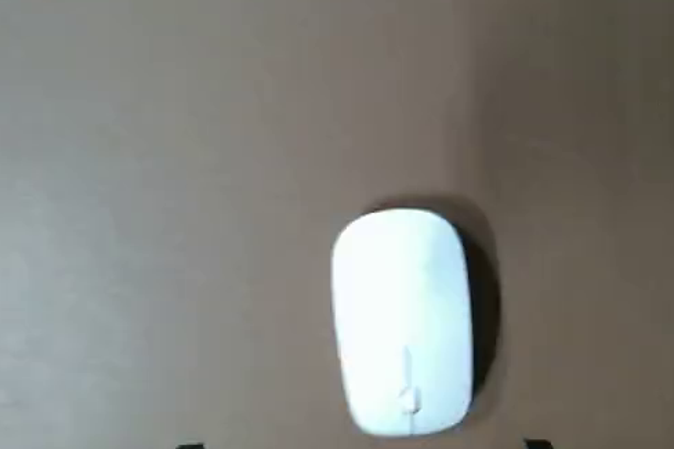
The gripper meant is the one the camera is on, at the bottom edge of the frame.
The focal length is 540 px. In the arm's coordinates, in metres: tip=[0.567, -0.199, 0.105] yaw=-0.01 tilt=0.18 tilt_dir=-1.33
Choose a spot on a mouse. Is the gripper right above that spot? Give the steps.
Mouse: pixel (401, 283)
Going straight down, the gripper lands at: (370, 330)
Offset right in the image ~ 0.013 m
Offset up in the image ~ 0.021 m
Image right, in the arm's axes = (cos(yaw), sin(yaw)) = (cos(-0.01), sin(-0.01)) = (1.000, -0.010)
Image up, in the arm's axes = (-sin(yaw), cos(yaw)) = (0.010, 1.000)
Move = offset right * image right + offset up * image up = 0.013 * (1.000, -0.010) + 0.021 * (0.010, 1.000) = (0.013, 0.021) m
New position = tip + move = (0.567, -0.199) + (0.013, 0.021) = (0.580, -0.178) m
Distance to move = sqrt(0.013**2 + 0.021**2) = 0.025 m
Lined up (within 0.02 m)? 0.025 >= 0.02, so no
